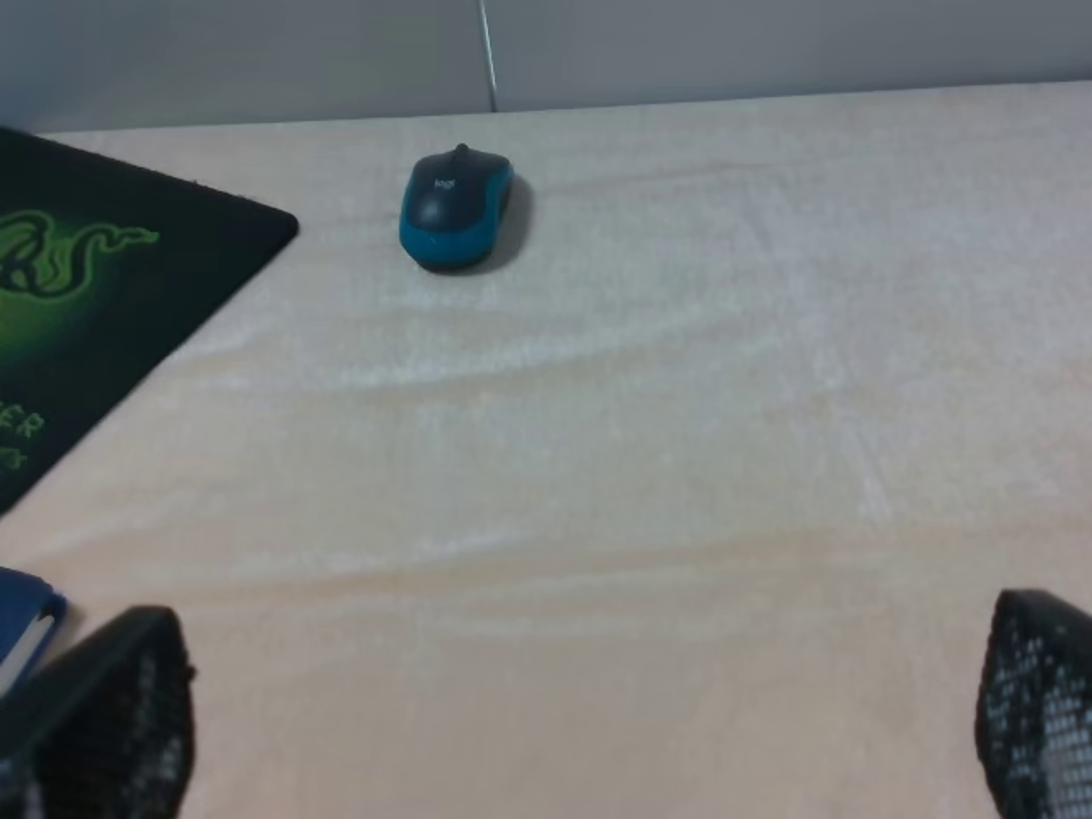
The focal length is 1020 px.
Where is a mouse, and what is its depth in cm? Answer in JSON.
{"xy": [456, 205], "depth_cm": 54.6}
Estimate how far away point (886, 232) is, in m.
0.555
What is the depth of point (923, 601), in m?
0.403
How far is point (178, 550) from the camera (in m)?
0.452
